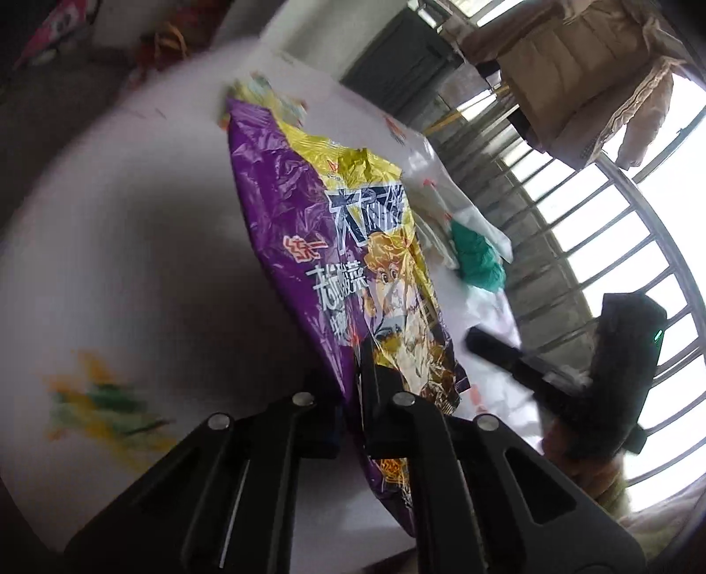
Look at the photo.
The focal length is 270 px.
Does the spot at pixel (580, 346) appear deeper in the image than the spot at pixel (168, 236)? Return a boolean.
true

Does the spot at pixel (184, 133) appear deeper in the image than the spot at pixel (187, 402)? Return a boolean.
true

Does the spot at pixel (368, 227) appear deeper in the image than the spot at pixel (341, 367)? Return a boolean.
true

Checking: how far is the spot at pixel (540, 304) from my camera right now? Report lengths in mm. No need to be exact. Answer in a sentence.
The depth is 917 millimetres.

